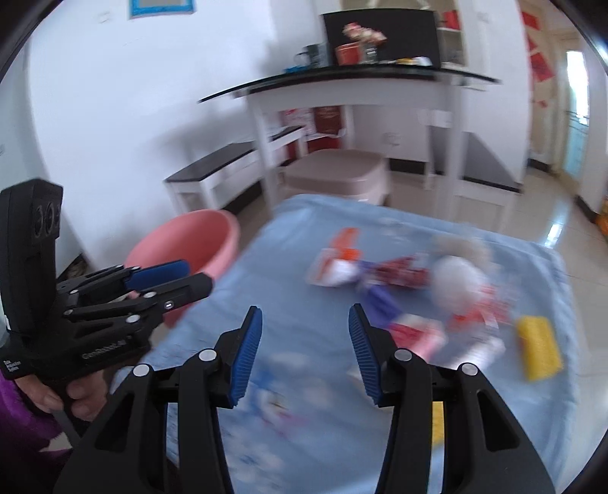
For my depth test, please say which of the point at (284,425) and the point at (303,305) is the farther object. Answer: the point at (303,305)
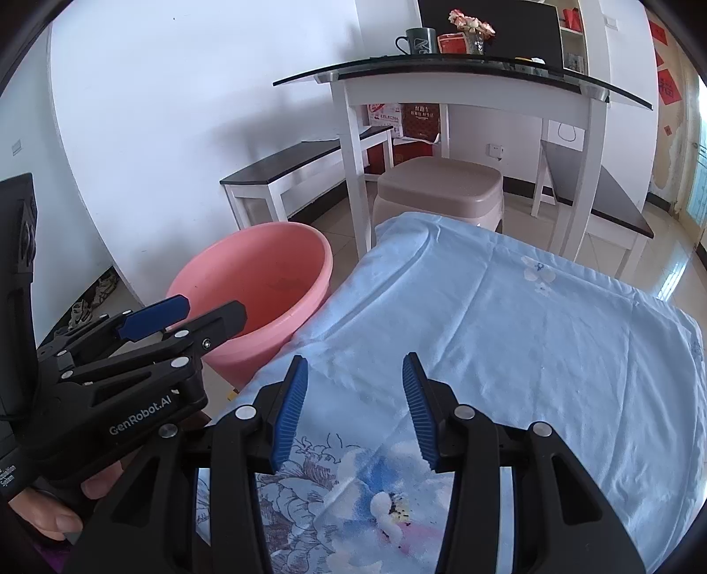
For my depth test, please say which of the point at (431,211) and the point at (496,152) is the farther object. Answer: the point at (496,152)
